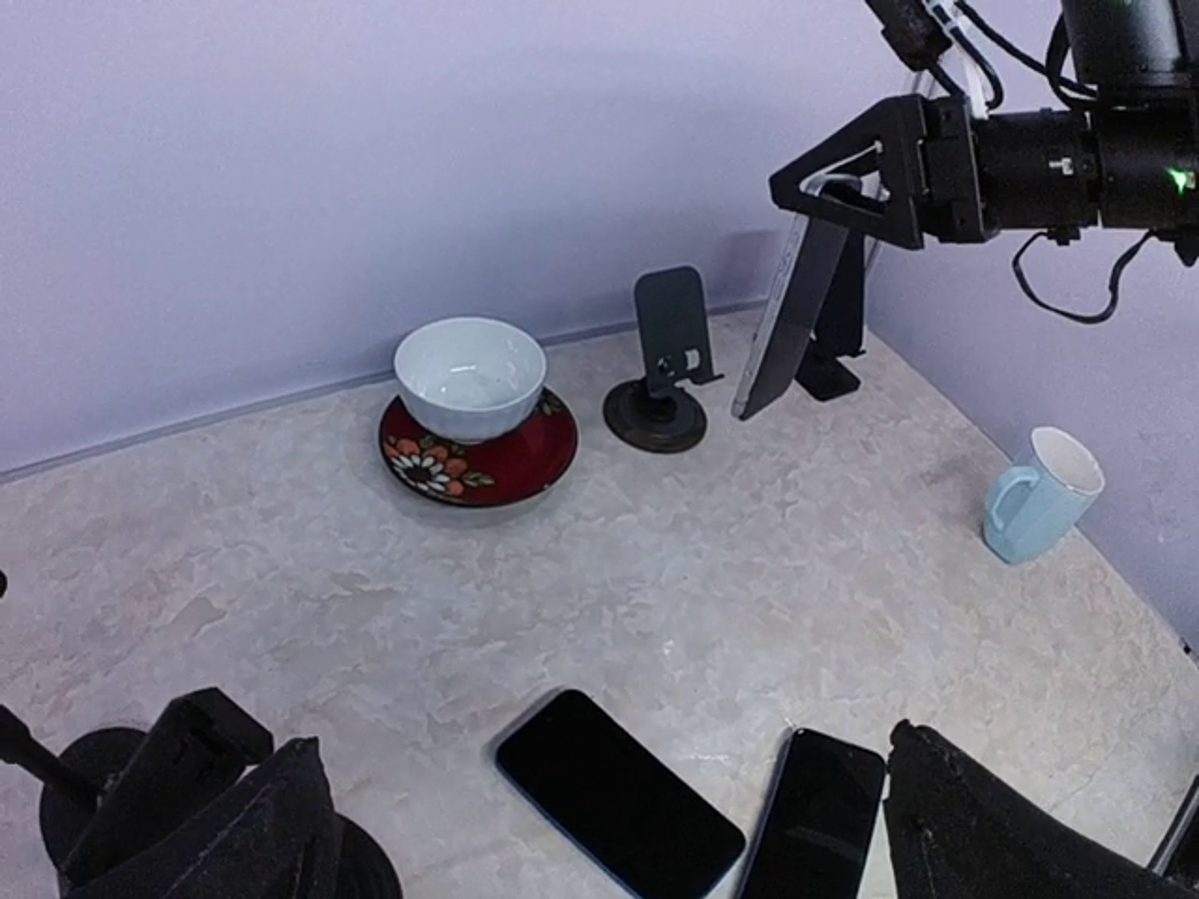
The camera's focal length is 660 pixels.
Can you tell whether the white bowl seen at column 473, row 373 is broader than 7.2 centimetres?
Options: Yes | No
Yes
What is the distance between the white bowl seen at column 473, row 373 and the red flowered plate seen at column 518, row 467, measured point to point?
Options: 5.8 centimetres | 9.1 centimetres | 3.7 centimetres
9.1 centimetres
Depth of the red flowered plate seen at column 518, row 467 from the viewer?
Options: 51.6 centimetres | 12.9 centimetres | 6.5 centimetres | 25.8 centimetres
51.6 centimetres
